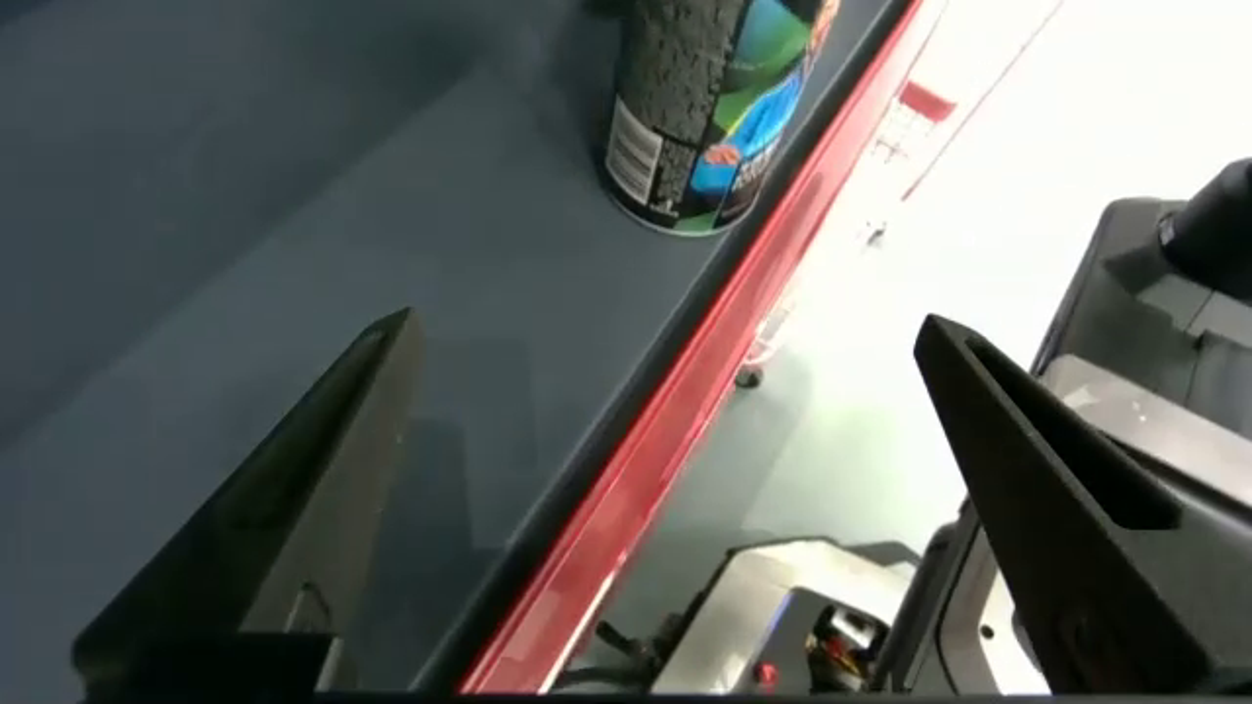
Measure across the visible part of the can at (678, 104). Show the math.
Actual size ≈ 5.9 cm
Edge pixels: (615, 95), (787, 122)
Apparent size = √((787 - 615)² + (122 - 95)²) = 174 px
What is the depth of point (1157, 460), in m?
0.39
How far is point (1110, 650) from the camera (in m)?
0.08
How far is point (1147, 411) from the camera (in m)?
0.41
